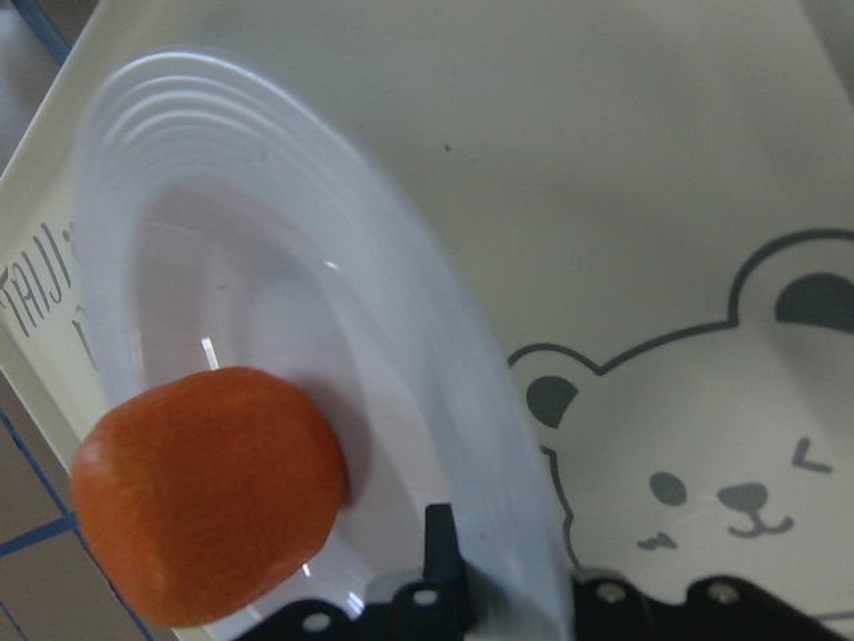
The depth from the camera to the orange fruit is 6.3 inches.
